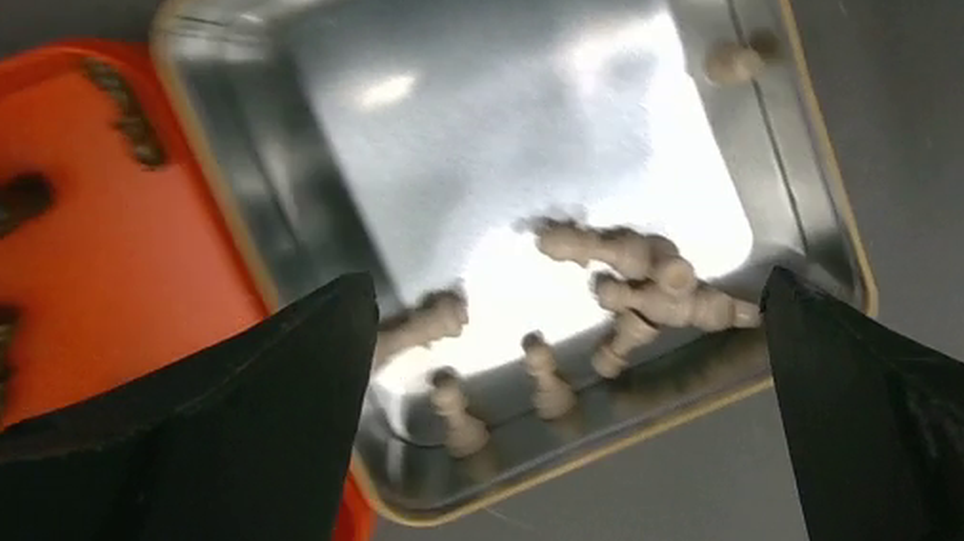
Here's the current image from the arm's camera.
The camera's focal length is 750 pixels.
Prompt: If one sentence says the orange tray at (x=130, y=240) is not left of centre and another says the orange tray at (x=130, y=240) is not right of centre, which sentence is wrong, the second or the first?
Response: The first

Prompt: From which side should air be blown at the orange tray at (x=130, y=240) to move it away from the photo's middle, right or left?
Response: Right

